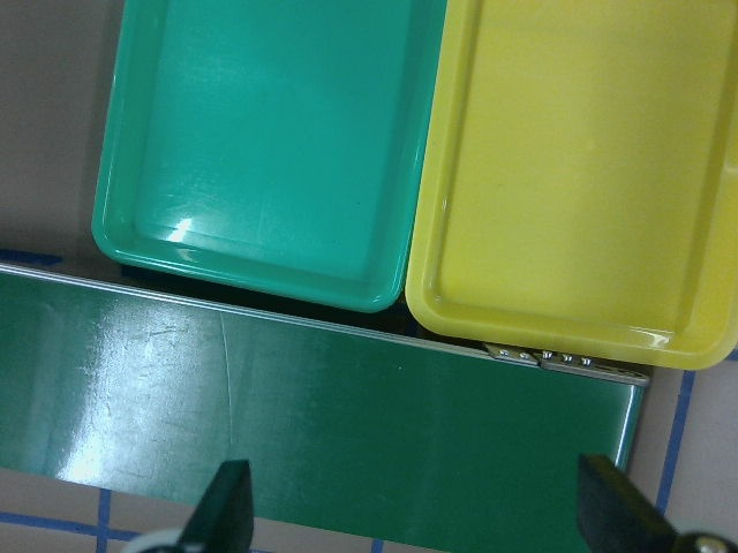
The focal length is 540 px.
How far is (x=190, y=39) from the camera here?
1.407ft

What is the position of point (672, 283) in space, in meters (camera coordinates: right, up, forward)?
(0.247, -0.006, 0.439)

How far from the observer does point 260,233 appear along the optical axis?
0.444 m

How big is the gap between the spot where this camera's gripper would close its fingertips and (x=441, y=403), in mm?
231

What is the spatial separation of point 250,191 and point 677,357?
36.5 centimetres

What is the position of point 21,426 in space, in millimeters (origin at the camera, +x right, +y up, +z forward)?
(-259, -112, 395)

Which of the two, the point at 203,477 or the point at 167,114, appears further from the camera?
the point at 167,114

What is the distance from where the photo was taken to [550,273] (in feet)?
1.446

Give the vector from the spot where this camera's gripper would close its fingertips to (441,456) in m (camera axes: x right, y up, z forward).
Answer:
(0.039, -0.073, 0.229)

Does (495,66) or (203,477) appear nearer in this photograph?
(203,477)

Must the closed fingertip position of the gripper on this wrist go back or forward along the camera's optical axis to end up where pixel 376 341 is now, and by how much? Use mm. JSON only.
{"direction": "forward", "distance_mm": 223}

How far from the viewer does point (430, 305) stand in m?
0.421

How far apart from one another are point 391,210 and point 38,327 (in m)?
0.278

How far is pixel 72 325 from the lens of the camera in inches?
15.24

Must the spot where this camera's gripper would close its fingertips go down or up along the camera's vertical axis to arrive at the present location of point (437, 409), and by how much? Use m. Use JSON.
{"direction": "down", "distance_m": 0.038}

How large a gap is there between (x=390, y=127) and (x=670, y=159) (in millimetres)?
226

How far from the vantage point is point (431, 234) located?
1.366 ft

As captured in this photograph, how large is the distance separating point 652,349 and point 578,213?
121mm

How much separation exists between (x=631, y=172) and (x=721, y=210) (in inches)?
3.06

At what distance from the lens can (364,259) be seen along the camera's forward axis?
0.444 metres

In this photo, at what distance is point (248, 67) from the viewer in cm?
43.1

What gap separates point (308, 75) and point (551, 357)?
28.9 centimetres

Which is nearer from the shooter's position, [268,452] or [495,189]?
[268,452]

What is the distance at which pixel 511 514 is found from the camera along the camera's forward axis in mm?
393

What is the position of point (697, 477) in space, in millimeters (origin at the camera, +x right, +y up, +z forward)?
(279, -172, 457)
